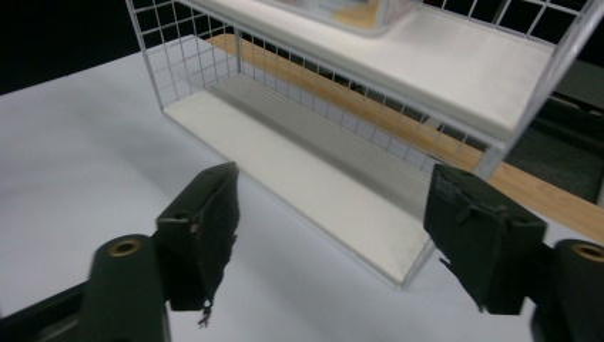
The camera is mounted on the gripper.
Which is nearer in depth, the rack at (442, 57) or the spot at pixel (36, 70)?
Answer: the rack at (442, 57)
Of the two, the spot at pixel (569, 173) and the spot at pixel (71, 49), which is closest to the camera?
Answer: the spot at pixel (71, 49)
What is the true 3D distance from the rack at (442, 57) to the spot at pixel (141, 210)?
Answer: approx. 33.0 cm
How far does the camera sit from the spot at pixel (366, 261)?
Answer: approx. 31.3 cm
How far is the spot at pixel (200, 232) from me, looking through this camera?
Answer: approx. 6.9 cm
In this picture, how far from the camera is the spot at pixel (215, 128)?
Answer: approx. 43.0 cm
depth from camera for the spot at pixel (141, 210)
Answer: approx. 34.5 cm
